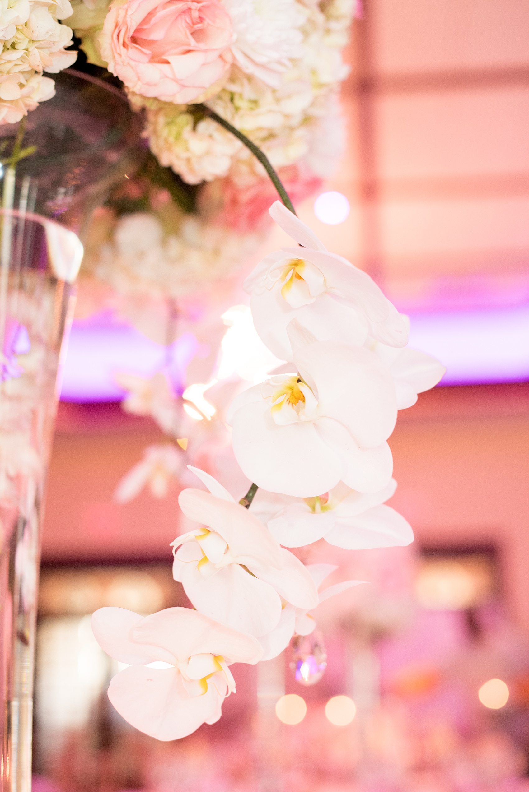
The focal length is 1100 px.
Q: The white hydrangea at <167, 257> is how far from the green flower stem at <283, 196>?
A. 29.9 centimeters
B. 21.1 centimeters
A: A
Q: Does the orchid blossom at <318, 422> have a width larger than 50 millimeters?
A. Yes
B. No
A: A
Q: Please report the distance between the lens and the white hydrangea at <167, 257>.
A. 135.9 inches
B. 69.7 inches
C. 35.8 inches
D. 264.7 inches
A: C
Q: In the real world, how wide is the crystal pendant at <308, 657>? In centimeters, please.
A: 2.1 centimeters.
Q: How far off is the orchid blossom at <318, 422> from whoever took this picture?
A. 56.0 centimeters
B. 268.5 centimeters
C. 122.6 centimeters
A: A
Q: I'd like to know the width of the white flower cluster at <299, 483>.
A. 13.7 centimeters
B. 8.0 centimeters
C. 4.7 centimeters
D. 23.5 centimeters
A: A
